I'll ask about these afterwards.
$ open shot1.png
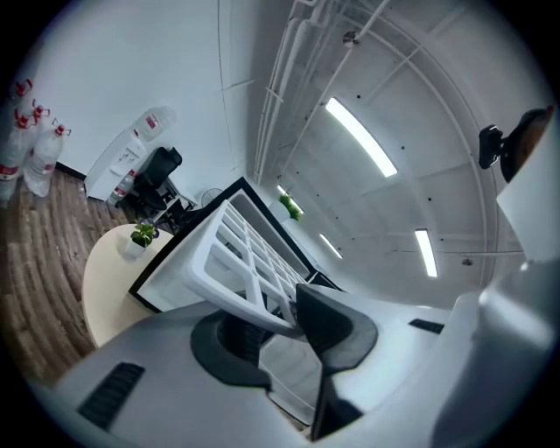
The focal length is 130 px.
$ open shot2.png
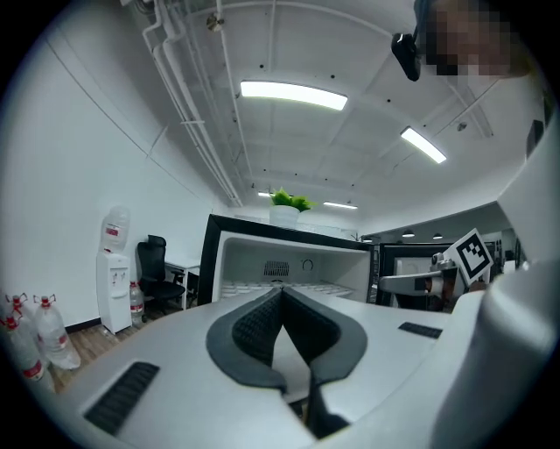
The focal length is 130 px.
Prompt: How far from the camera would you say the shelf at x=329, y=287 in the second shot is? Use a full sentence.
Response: The shelf at x=329, y=287 in the second shot appears at a camera distance of 1.2 feet.

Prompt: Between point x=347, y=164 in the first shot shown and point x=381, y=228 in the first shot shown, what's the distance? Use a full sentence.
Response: The actual distance between point x=347, y=164 in the first shot shown and point x=381, y=228 in the first shot shown is close to 6.6 feet.

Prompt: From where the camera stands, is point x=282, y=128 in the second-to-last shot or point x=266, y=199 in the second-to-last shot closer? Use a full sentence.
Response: Comparing point x=282, y=128 in the second-to-last shot and point x=266, y=199 in the second-to-last shot, the smaller distance from the camera belongs to point x=282, y=128 in the second-to-last shot.

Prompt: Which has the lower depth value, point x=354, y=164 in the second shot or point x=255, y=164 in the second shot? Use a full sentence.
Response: Looking at point x=354, y=164 in the second shot and point x=255, y=164 in the second shot, the camera sits closer to point x=354, y=164 in the second shot.

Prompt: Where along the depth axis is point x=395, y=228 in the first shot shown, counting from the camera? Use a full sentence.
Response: The camera is separated from point x=395, y=228 in the first shot shown by 9.0 feet.

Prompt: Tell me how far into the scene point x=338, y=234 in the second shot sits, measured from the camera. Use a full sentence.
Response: Measured from the camera, point x=338, y=234 in the second shot is 16.7 feet away.

